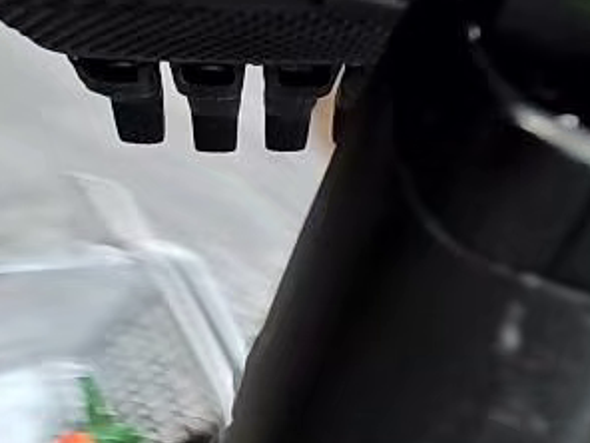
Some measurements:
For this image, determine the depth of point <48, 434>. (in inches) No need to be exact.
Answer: 23
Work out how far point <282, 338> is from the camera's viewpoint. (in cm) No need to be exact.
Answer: 8
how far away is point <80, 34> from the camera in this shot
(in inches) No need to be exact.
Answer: 3
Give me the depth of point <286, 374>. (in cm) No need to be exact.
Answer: 7
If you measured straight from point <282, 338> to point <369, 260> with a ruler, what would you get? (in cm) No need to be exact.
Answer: 2
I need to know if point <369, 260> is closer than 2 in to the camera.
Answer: No
